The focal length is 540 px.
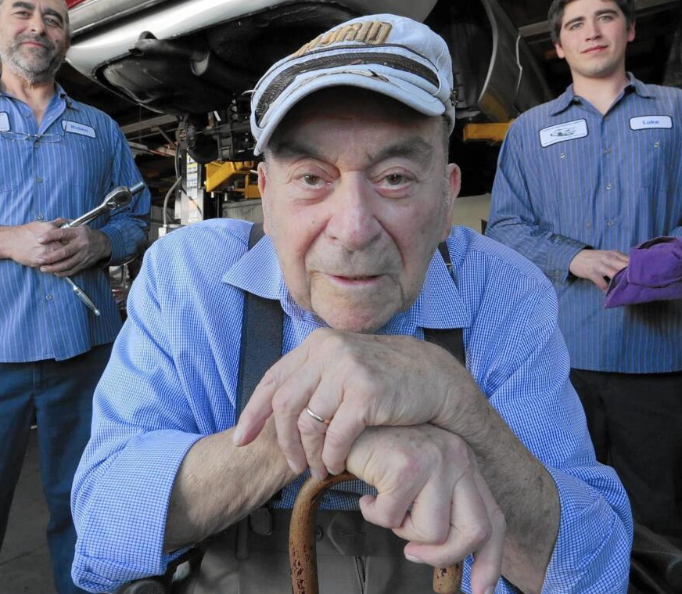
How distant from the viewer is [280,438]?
22.7 inches

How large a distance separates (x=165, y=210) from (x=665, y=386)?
212cm

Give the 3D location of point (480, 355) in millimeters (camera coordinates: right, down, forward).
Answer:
(221, 91, 882)

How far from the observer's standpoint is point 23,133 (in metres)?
1.54

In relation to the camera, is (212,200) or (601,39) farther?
(212,200)

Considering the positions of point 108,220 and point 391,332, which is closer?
point 391,332

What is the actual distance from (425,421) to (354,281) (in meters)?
0.21

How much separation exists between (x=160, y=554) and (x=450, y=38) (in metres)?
2.74

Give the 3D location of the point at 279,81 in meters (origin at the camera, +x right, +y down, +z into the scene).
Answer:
(-0.09, -0.31, 0.75)

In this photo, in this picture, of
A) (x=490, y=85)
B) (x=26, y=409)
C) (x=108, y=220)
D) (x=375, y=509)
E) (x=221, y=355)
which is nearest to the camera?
(x=375, y=509)

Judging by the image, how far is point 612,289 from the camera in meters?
1.44

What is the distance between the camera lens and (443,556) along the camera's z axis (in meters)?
0.55

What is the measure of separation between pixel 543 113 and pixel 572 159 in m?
0.20

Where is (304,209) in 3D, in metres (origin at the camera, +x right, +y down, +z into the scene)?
(-0.05, -0.12, 0.73)

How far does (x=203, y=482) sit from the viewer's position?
703 millimetres

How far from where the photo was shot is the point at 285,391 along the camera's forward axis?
57 cm

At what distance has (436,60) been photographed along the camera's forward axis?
2.68 ft

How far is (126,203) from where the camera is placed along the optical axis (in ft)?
5.49

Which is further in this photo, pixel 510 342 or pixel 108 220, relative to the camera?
pixel 108 220

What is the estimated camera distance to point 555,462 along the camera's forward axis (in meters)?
0.83

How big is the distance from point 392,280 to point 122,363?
1.46 ft

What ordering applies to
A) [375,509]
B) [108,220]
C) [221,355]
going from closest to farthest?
1. [375,509]
2. [221,355]
3. [108,220]

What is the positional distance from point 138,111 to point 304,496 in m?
8.59
